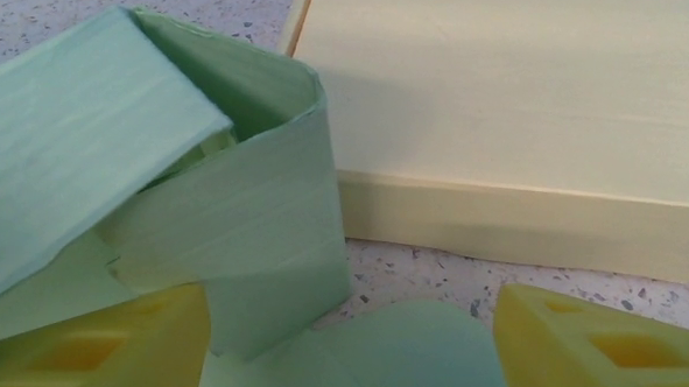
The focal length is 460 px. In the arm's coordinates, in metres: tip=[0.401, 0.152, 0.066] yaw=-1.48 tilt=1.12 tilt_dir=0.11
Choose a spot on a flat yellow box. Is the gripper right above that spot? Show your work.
Flat yellow box: pixel (493, 88)
Spot straight below the gripper: (356, 365)
Error right in the image ~ 0.046 m
Error up in the image ~ 0.070 m
Image right, in the arm's axes = (cos(yaw), sin(yaw)) = (cos(-1.48), sin(-1.48)) = (0.091, -0.996)
Image up, in the arm's axes = (-sin(yaw), cos(yaw)) = (0.996, 0.091)
Move = error right * image right + error up * image up = 0.046 * (0.091, -0.996) + 0.070 * (0.996, 0.091) = (0.074, -0.039) m
New position = tip + move = (0.401, 0.152) + (0.074, -0.039) = (0.475, 0.113) m
Distance to move = sqrt(0.074**2 + (-0.039)**2) = 0.084 m
Lined up (within 0.02 m)? 0.084 >= 0.02, so no
